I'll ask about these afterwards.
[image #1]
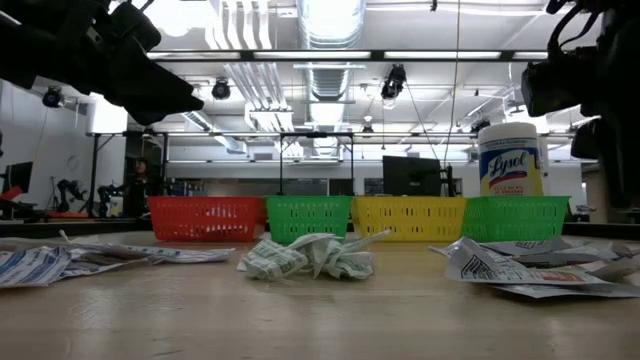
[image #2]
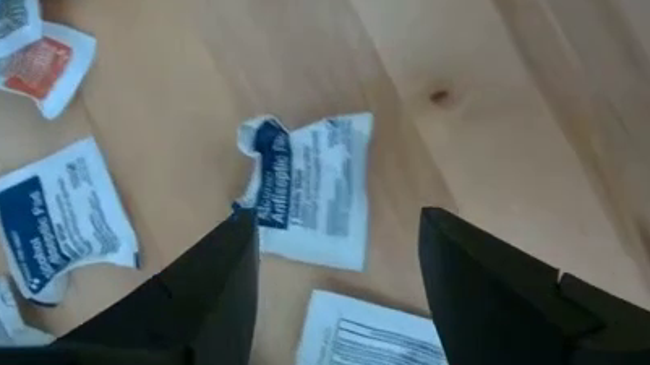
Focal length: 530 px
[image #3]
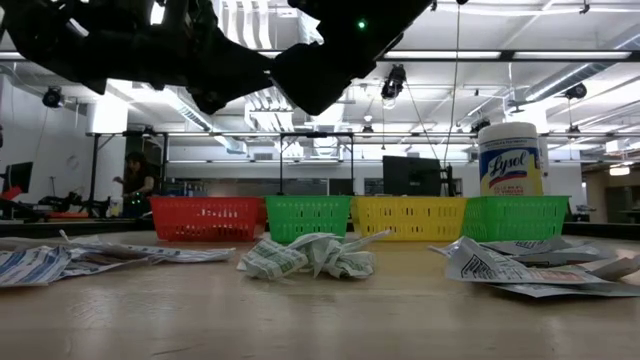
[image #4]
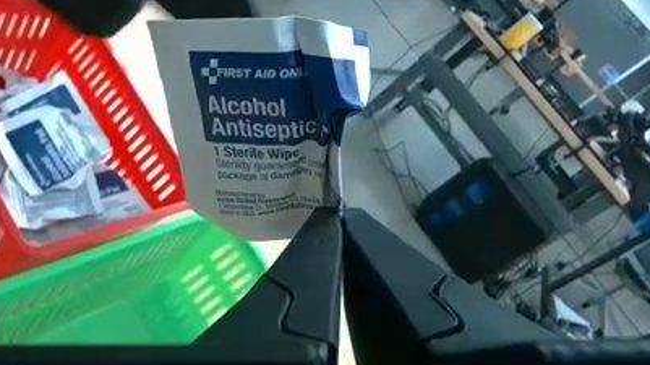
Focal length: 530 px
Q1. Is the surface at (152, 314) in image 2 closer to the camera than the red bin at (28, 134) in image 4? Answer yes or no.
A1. Yes

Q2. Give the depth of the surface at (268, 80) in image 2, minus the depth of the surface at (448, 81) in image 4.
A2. -109.7in

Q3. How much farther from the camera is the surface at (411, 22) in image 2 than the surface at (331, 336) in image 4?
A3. 3.0in

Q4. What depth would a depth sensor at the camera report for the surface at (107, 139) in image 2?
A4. 6.4in

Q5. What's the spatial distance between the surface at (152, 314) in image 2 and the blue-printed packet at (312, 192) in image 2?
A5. 3.5in

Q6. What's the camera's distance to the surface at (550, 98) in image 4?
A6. 106.5in

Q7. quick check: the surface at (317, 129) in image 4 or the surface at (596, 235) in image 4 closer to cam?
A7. The surface at (317, 129) in image 4

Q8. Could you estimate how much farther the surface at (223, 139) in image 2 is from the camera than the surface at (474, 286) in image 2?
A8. 2.8in

